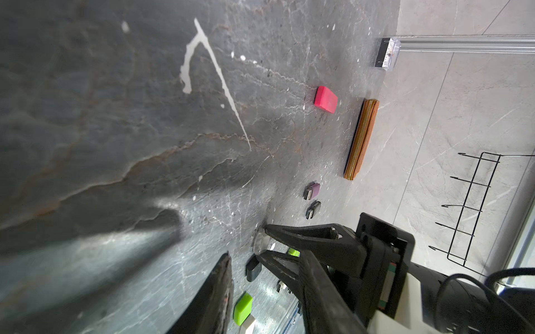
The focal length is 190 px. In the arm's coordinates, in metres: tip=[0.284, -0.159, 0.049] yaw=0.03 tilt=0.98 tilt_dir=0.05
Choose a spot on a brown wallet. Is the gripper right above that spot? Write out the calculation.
Brown wallet: at (365, 127)
Going straight down, the gripper lands at: (215, 232)
Gap right in the picture ≈ 0.427 m
Gap up in the picture ≈ -0.040 m (measured parallel to the ground, though from here the point appears above the landing spot)
Picture right, in the arm's axes = (cos(yaw), sin(yaw)) = (cos(0.03), sin(0.03)) = (1.000, 0.030)
Picture up, in the arm's axes = (-sin(yaw), cos(yaw)) = (-0.030, 1.000)
Move = gap right · picture right + gap up · picture up = 0.427 · (1.000, 0.030) + (-0.040) · (-0.030, 1.000) = (0.428, -0.027) m
New position = tip + move = (0.284, -0.159) + (0.428, -0.027) = (0.712, -0.186) m
Length of the move = √(0.428² + (-0.027)²) = 0.429 m
Lined up (within 0.02 m)? 0.429 ≥ 0.02, so no
